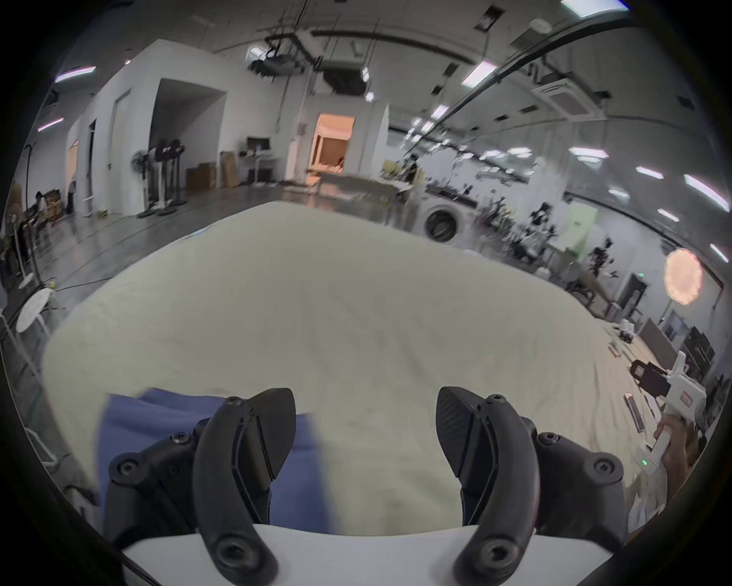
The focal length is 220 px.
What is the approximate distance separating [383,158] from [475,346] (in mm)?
7862

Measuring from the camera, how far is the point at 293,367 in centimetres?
27.6

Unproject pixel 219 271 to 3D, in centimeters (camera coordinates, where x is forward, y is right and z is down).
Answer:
(40.8, -32.6, -4.8)

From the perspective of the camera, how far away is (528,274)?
41.75 inches

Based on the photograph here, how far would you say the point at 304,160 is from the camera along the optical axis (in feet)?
19.120

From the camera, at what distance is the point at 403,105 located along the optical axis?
5606 mm

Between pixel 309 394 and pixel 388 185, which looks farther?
pixel 388 185

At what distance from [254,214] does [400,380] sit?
83.3cm

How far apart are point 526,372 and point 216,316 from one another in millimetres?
617

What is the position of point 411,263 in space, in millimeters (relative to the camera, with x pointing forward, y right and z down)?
(686, 147, -95)

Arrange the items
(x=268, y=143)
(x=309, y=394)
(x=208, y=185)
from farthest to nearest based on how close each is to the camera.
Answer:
(x=268, y=143) → (x=208, y=185) → (x=309, y=394)

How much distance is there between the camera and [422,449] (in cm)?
21.3

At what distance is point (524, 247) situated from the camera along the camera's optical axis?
4.143 m

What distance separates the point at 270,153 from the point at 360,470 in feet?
21.948

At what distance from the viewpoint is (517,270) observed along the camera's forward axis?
1.065 m

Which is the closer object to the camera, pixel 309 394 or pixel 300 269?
pixel 309 394

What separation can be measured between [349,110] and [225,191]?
14.303 ft

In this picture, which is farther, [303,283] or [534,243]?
[534,243]

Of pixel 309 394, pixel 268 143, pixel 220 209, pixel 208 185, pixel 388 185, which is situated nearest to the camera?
pixel 309 394

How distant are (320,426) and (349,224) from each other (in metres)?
0.832

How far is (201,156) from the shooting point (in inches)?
133.58

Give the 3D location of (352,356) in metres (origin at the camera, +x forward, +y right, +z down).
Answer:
(0.319, -0.021, 0.096)

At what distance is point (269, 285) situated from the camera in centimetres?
41.3
